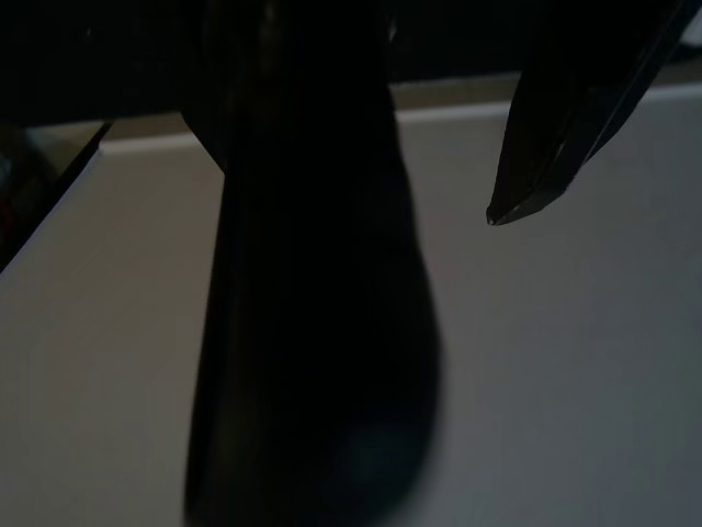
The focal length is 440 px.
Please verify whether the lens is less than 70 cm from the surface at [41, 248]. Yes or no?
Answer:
Yes
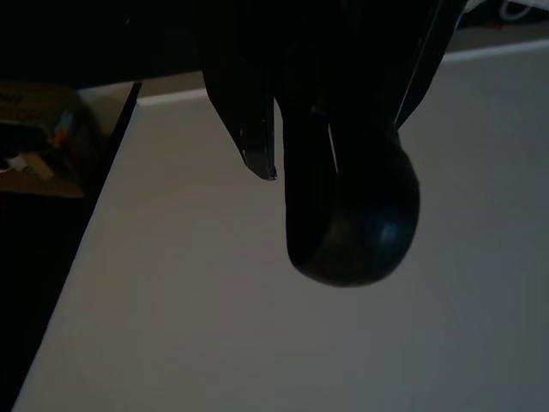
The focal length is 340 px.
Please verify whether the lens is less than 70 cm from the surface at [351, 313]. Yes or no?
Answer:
Yes
